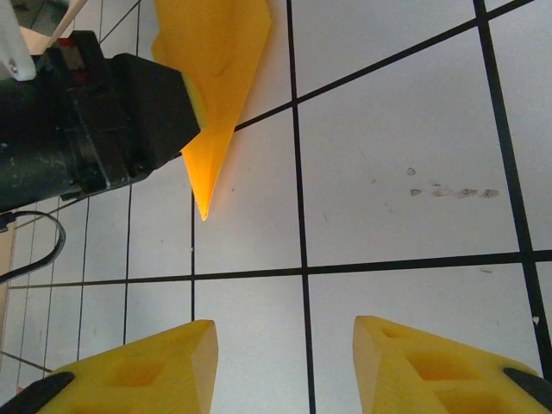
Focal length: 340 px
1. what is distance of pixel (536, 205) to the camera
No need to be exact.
Looking through the camera, pixel (536, 205) is about 12 centimetres away.
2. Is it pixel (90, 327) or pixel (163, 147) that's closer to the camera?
Of pixel (90, 327) and pixel (163, 147), the one in front from the camera's view is pixel (163, 147).
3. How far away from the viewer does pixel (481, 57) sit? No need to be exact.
Pixel (481, 57) lies at roughly 14 centimetres from the camera.
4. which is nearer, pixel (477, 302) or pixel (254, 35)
Looking at pixel (477, 302) and pixel (254, 35), the camera sits closer to pixel (477, 302).
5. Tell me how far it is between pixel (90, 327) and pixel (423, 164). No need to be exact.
A string stretched from pixel (90, 327) to pixel (423, 164) would measure 35 centimetres.
